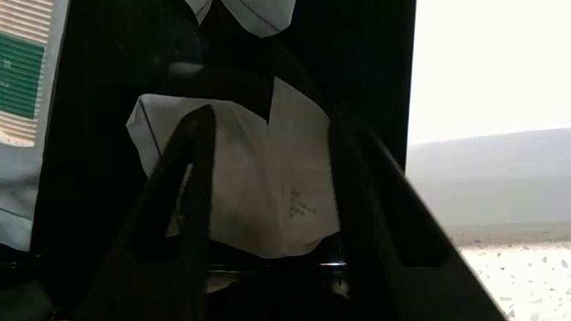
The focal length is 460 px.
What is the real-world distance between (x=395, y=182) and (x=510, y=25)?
0.22m

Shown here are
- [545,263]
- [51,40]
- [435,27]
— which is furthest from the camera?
[435,27]

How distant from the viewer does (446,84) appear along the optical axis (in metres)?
0.29

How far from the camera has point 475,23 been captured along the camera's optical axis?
0.923 ft

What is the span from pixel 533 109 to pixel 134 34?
0.25 metres

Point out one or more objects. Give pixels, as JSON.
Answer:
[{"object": "short white packet", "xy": [270, 189]}]

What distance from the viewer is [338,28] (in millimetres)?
153

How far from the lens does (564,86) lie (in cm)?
29.2

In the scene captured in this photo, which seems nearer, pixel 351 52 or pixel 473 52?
pixel 351 52

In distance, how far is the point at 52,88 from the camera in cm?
15.7

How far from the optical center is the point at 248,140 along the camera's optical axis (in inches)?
6.21

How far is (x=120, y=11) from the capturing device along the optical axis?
0.15 metres

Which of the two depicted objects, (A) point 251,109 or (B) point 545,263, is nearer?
(A) point 251,109

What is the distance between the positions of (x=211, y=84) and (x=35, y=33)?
63mm

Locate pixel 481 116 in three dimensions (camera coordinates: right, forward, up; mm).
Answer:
(119, 295, 27)

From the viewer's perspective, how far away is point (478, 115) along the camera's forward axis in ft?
0.97

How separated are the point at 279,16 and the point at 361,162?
6.0 cm

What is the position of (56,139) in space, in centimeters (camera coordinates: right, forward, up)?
(-8.8, 16.7, 0.8)
